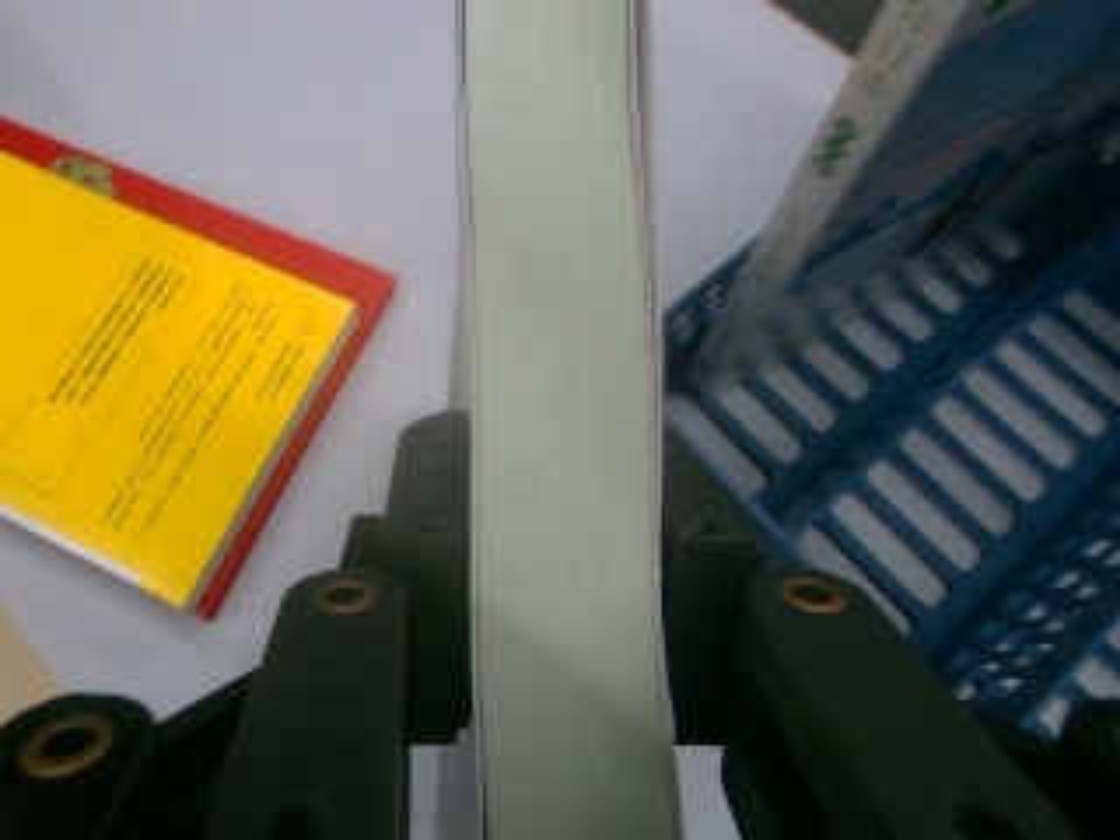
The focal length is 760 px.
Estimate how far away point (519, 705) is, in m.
0.07
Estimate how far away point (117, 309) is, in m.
0.34
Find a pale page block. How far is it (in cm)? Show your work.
Pixel: (561, 435)
Endpoints: (470, 420), (659, 420)
Apparent size = 659 - 470 = 189 px
Real size ≈ 1.9 cm
Depth = focal length × real size / apparent size = 760 × 1.9 / 189 = 7.6 cm
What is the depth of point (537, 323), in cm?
7.6
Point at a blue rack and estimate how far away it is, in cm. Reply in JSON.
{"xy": [981, 421], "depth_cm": 34.7}
